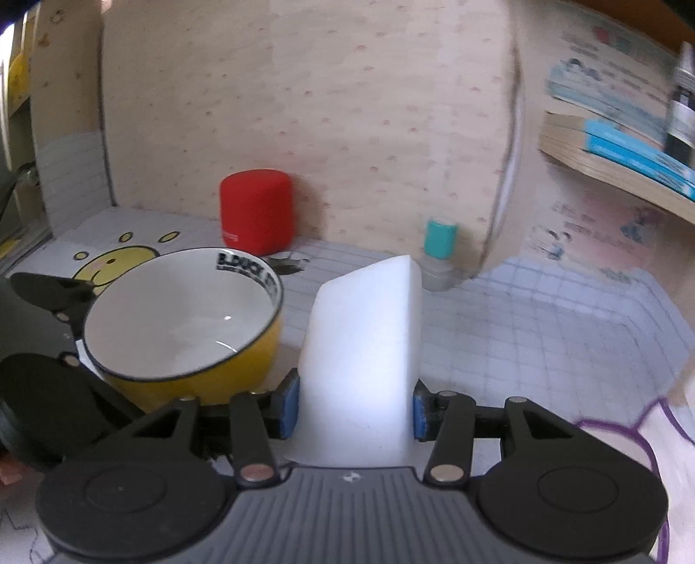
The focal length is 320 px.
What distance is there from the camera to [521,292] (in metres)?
0.29

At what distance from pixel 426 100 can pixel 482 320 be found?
0.20 metres

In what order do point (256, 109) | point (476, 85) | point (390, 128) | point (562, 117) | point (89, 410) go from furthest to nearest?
point (256, 109) → point (390, 128) → point (476, 85) → point (562, 117) → point (89, 410)

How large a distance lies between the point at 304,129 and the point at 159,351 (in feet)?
0.82

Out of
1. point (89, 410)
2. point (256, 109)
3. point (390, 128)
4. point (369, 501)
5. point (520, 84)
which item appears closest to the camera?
point (369, 501)

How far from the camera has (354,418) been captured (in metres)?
0.10

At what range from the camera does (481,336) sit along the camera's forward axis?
24.0cm

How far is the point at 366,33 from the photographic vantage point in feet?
0.71

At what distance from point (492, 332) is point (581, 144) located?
16.2 cm

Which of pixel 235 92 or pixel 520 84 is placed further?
pixel 235 92

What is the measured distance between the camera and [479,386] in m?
0.20

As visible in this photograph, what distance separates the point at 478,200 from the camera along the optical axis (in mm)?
277

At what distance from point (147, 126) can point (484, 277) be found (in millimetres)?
479

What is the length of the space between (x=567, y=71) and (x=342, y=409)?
0.952ft

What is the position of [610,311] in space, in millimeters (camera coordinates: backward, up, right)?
(-258, -9, 271)

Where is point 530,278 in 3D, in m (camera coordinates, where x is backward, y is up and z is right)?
(-0.279, 0.023, 0.173)

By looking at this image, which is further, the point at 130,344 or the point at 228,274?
the point at 228,274

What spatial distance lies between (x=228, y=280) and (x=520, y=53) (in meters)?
0.28

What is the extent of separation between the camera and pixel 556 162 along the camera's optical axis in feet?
0.70

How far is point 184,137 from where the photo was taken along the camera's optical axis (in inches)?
13.49

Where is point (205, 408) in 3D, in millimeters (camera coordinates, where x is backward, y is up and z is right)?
(-87, -32, -43)

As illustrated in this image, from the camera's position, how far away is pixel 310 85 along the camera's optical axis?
26.5cm

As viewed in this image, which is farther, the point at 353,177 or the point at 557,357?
the point at 353,177
